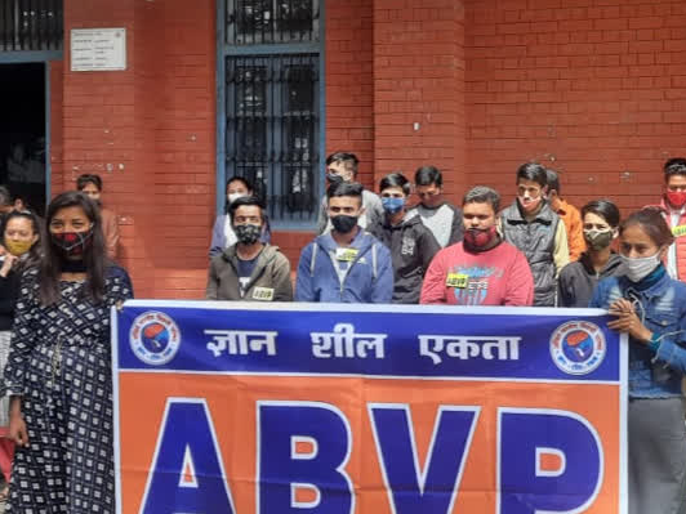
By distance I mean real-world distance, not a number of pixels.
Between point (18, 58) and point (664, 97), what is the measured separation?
5.41m

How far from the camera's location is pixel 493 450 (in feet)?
12.4

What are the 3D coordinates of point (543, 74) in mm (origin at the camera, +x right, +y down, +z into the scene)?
(1499, -1369, 7566)

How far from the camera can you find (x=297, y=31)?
812 cm

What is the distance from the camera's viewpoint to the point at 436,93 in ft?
24.4

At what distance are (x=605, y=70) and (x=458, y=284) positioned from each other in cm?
334

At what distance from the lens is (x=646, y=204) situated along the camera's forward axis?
24.2ft

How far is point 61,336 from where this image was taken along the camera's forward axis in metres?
4.14

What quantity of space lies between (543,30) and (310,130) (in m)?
1.98

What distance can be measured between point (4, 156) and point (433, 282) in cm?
710

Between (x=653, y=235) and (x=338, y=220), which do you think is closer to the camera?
(x=653, y=235)

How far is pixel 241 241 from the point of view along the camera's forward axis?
18.3 ft

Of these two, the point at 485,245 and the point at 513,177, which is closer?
the point at 485,245

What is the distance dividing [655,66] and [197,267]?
389 cm

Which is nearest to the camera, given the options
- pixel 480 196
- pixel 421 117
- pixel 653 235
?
pixel 653 235

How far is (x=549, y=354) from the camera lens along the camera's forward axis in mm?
3761

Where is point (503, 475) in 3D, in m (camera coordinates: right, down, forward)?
(0.59, 0.81, 3.75)

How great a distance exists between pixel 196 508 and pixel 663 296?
1.98 metres

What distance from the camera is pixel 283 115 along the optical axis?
323 inches

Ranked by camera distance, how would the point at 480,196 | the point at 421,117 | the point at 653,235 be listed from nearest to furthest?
1. the point at 653,235
2. the point at 480,196
3. the point at 421,117

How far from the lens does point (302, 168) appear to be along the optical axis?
8.17 m

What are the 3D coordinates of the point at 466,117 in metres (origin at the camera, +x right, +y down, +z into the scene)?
(0.94, -1.07, 7.77)

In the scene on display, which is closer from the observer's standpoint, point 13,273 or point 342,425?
point 342,425
